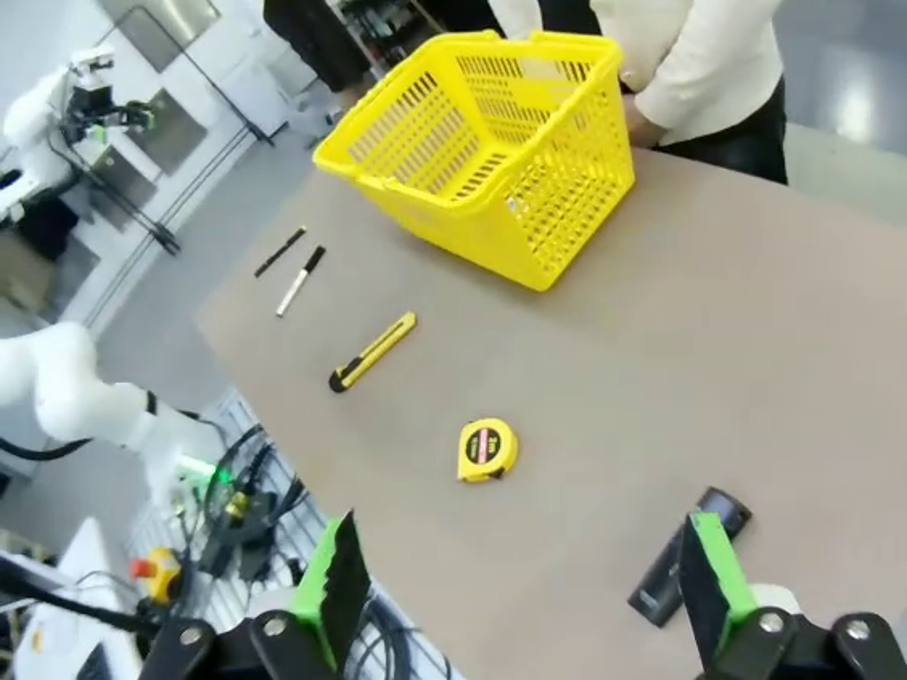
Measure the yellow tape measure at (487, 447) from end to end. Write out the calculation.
Physical size ≈ 6.2 cm
Edge pixels: (487, 418), (487, 479)
Apparent size = 479 − 418 = 61 px
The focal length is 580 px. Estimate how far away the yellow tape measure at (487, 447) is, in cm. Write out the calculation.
Distance from the camera = focal length × physical size ÷ apparent size = 580 × 6.2 ÷ 61 = 59.0 cm
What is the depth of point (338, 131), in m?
0.71
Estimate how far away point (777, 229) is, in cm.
56.2
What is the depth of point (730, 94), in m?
0.72
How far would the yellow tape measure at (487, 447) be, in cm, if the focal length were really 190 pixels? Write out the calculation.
Distance from the camera = focal length × physical size ÷ apparent size = 190 × 6.2 ÷ 61 = 19.3 cm
